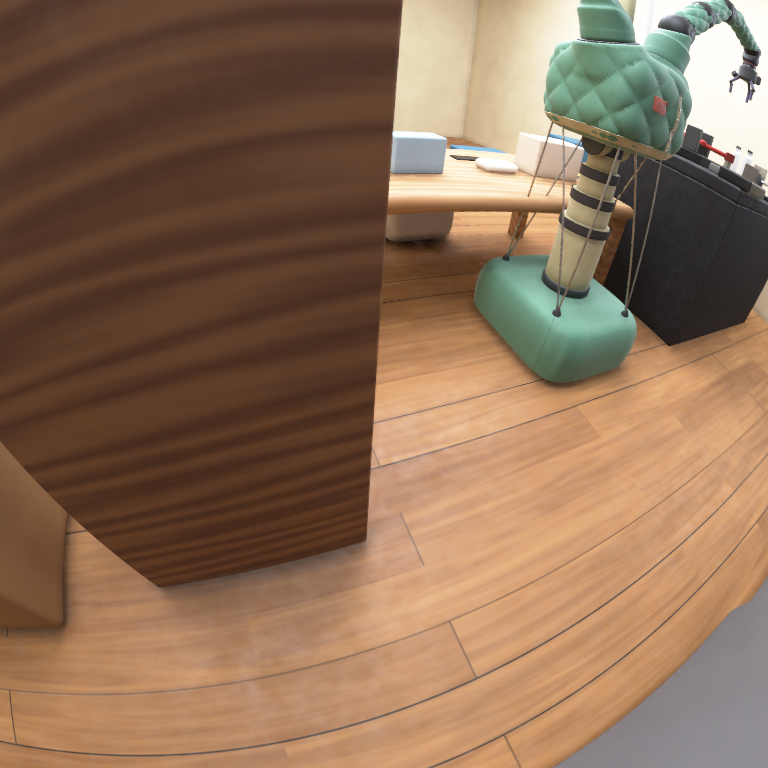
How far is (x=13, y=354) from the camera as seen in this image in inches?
9.62

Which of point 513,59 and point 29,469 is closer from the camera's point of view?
point 29,469

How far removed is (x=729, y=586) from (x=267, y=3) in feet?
4.405

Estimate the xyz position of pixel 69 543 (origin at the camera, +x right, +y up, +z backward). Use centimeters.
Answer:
(-74.3, -37.7, -66.4)

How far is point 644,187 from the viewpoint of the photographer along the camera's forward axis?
49.59 inches

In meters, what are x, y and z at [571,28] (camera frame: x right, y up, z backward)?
(1.791, 3.395, -2.341)

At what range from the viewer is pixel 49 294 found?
232mm

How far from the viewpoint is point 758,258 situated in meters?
1.218

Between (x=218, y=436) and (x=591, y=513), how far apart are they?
84.8 centimetres

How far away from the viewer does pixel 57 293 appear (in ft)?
0.771

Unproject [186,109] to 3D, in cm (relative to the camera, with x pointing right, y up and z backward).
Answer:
(-13.1, 18.2, -19.3)

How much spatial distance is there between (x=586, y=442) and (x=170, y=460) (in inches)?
39.51

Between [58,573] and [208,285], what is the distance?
811 mm

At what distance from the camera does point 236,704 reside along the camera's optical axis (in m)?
0.504

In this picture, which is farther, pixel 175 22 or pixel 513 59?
pixel 513 59

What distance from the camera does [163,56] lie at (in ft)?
0.525

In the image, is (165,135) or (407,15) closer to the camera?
(165,135)

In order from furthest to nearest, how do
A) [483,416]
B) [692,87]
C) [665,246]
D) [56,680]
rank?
[692,87] > [665,246] > [483,416] > [56,680]

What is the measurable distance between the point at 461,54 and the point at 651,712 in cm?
587.7

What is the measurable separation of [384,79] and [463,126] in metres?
5.537

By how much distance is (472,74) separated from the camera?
155.03 inches

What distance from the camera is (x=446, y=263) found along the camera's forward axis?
1.666 metres

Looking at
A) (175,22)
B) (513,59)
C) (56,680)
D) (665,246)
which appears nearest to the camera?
(175,22)
